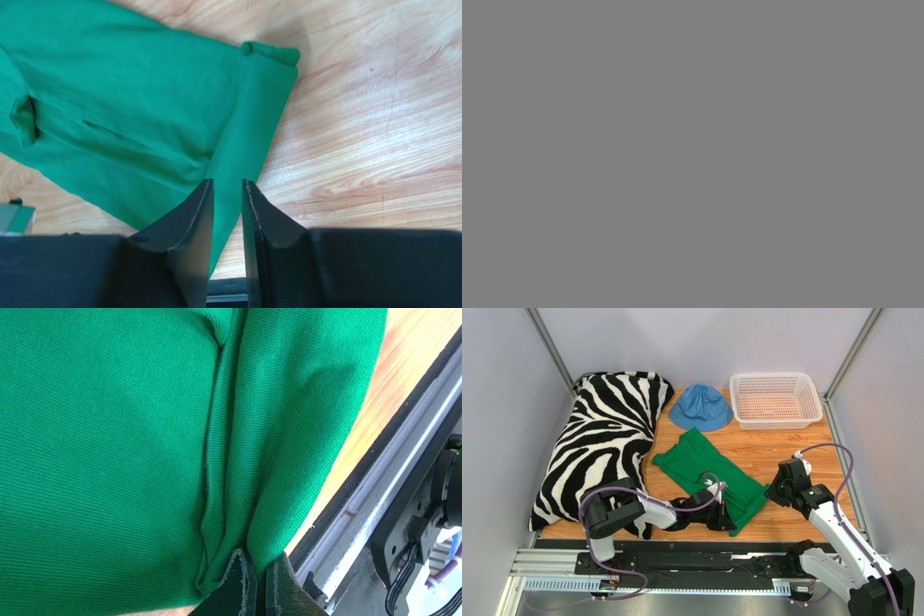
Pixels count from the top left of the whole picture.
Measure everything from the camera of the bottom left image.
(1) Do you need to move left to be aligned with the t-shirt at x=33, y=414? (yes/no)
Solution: yes
